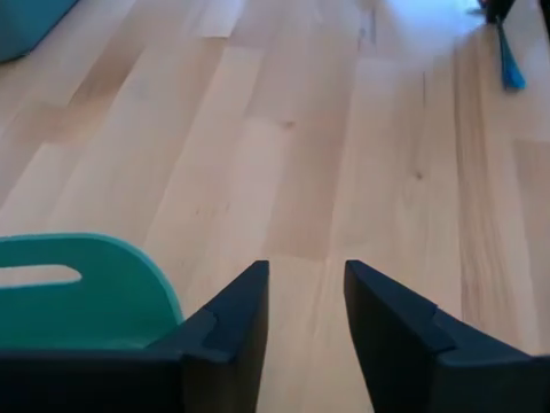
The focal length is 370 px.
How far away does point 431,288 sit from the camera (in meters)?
0.26

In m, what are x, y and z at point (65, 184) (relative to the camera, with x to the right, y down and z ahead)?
(-0.186, -0.020, 0.327)

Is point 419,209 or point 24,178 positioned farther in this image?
point 24,178

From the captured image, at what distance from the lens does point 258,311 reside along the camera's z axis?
0.254 feet

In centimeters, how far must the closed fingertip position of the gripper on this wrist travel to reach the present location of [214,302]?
4.0

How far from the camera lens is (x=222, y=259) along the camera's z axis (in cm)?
28.0

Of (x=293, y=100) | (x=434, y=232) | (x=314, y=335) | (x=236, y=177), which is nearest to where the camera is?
(x=314, y=335)

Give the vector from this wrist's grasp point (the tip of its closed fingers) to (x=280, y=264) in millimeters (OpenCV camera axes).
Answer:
(-5, 23, 166)

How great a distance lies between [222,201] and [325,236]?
89mm

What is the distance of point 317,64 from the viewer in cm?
38.6

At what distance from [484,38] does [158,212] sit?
0.38m

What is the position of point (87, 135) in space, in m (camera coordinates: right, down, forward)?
(-0.181, -0.068, 0.354)

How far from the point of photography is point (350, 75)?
0.38 meters

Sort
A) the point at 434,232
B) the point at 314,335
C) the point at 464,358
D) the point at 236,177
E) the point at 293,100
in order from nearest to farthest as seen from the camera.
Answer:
1. the point at 464,358
2. the point at 314,335
3. the point at 434,232
4. the point at 236,177
5. the point at 293,100

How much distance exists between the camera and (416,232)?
28.2 cm

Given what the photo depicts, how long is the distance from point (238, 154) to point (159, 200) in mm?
79

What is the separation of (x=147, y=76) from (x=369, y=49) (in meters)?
0.24

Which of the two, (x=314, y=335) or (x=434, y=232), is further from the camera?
(x=434, y=232)

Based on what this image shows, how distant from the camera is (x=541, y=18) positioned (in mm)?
404

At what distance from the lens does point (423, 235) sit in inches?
11.02

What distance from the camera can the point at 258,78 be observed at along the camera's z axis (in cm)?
38.1

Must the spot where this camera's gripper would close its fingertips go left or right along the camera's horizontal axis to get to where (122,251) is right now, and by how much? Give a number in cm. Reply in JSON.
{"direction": "left", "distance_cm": 7.6}

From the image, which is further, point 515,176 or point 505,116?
point 505,116

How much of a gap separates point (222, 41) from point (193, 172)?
18.0 centimetres

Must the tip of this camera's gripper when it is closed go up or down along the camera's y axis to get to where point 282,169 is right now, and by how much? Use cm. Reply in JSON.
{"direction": "up", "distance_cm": 5.2}

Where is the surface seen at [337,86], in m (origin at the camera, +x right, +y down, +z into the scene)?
(0.061, -0.118, 0.367)

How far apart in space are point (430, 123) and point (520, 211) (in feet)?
0.35
